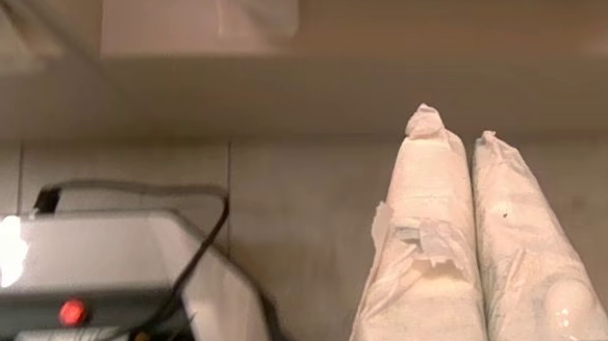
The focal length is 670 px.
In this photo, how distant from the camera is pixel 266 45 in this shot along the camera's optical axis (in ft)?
2.459

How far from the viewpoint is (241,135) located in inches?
44.21

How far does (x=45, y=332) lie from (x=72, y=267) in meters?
0.085

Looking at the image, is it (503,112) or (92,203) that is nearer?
(503,112)

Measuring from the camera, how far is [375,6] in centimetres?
74.2

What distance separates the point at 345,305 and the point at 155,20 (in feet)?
1.808

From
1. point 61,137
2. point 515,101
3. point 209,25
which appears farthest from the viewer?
point 61,137

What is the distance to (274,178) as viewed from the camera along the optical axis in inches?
44.79

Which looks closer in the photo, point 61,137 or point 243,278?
point 243,278

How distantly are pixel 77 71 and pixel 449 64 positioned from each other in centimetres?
41.6

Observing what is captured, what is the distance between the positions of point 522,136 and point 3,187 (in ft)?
2.761

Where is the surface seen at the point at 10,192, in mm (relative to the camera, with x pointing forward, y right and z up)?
(1159, -460, -38)

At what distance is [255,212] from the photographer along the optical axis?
113.2 cm

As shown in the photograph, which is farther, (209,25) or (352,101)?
(352,101)

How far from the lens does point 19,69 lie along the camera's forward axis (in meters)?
0.777

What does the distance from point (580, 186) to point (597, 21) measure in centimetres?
44.2

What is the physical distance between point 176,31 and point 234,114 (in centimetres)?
24.6

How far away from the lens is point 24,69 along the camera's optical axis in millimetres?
780

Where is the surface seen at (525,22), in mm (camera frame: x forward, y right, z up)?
(733, 246, 165)

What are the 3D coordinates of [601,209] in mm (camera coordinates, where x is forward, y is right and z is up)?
(1090, 505, -66)

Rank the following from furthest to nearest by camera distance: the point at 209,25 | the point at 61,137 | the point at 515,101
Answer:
the point at 61,137 → the point at 515,101 → the point at 209,25

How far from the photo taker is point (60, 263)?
87.2 cm

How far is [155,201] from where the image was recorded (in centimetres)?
114.4
